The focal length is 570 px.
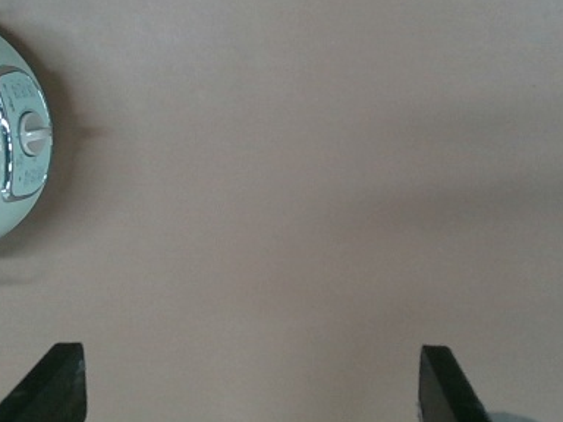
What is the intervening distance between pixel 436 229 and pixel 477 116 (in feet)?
0.415

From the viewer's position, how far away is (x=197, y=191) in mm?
607

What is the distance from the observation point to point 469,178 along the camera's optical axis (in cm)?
59.5

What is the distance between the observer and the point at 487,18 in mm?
553

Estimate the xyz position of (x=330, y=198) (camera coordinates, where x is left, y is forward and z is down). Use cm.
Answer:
(-5.2, 60.5, -1.4)

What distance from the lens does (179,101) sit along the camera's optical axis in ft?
1.913

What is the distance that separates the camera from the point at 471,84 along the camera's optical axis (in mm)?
570

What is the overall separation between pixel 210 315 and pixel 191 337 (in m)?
0.034

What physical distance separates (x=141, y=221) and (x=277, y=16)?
0.261 m

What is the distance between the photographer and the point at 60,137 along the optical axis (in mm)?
596

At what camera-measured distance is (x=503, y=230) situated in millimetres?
608

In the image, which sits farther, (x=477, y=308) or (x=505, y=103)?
(x=477, y=308)

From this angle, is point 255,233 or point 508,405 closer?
point 255,233

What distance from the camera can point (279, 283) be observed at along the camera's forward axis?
2.068ft

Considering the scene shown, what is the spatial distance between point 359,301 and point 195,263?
0.604ft

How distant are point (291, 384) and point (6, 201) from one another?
361mm

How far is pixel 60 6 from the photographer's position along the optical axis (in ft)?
1.843

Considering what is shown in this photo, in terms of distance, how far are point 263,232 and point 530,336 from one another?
12.51 inches

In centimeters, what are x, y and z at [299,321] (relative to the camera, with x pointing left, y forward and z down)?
(-2.0, 64.1, 12.1)

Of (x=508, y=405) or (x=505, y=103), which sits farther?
(x=508, y=405)

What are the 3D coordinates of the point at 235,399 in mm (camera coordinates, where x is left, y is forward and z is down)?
(52, 667, 213)
